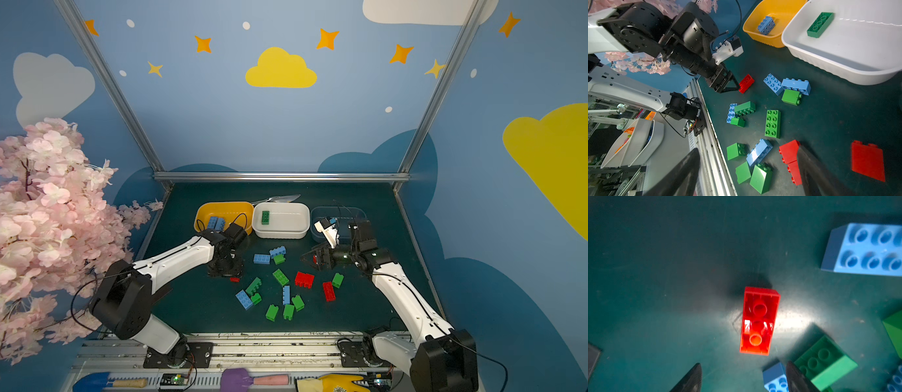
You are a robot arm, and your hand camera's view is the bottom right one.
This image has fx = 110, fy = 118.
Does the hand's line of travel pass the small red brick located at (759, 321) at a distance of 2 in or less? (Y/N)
Y
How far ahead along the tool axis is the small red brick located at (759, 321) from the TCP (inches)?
1.2 in.
